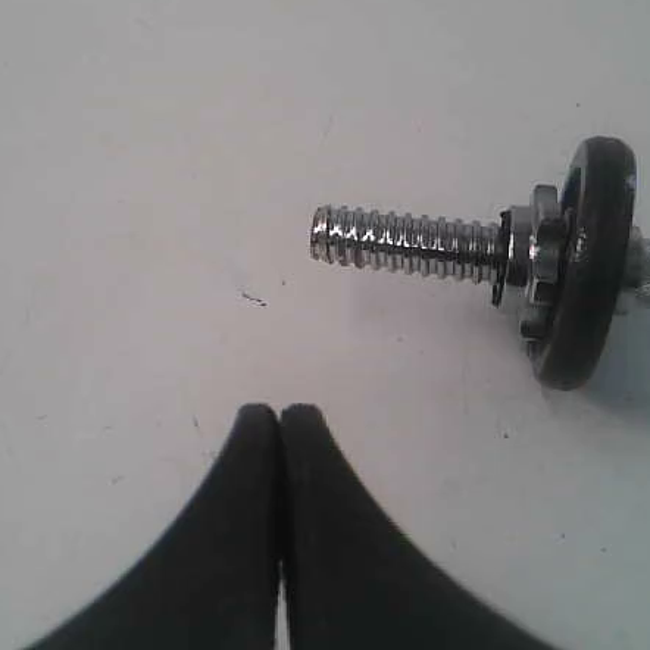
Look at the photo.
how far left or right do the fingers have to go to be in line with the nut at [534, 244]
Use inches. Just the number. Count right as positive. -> +3.3
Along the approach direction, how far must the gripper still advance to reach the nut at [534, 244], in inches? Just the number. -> 4.6
